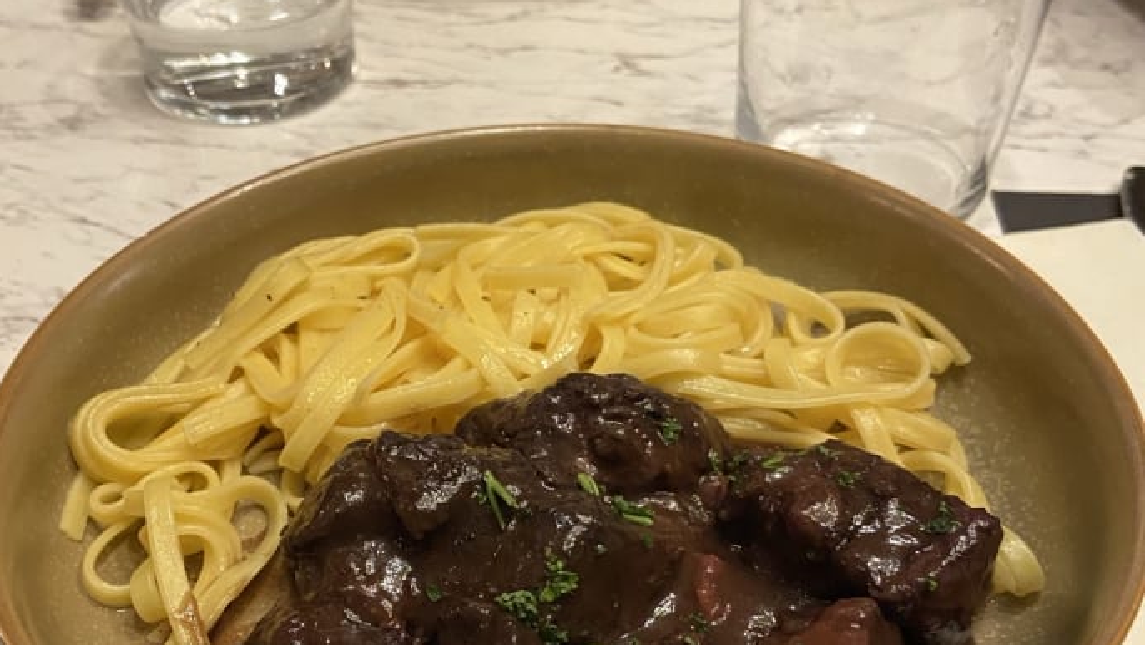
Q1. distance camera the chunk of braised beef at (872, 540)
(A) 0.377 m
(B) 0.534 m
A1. A

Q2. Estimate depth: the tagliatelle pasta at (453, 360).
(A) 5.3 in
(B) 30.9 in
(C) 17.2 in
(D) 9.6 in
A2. C

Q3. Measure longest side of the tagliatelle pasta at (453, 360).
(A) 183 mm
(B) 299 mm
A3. A

